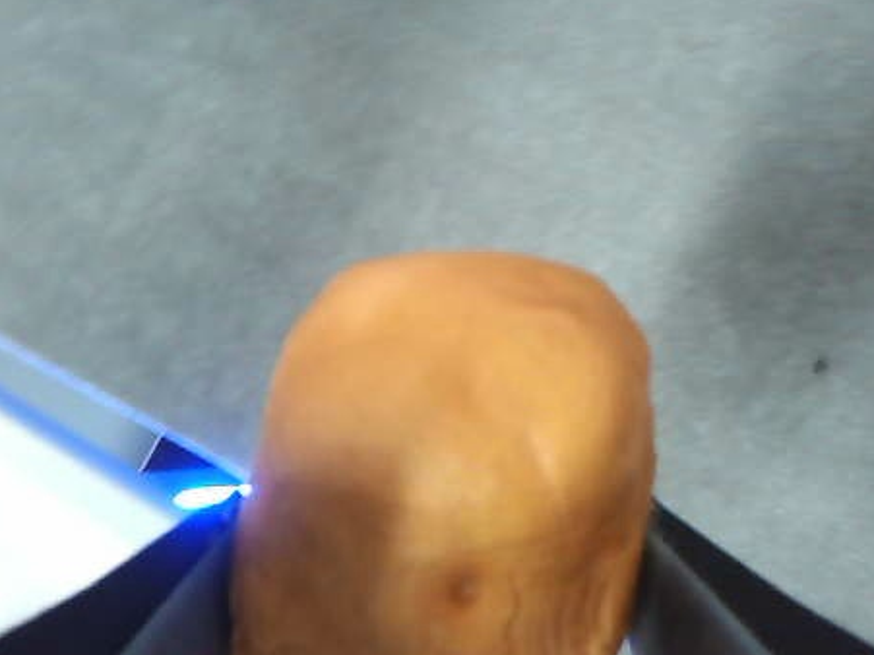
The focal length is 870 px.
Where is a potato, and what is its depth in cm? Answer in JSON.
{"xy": [440, 530], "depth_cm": 9.4}
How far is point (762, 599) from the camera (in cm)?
9.8
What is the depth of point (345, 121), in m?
0.322
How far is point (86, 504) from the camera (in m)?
0.339
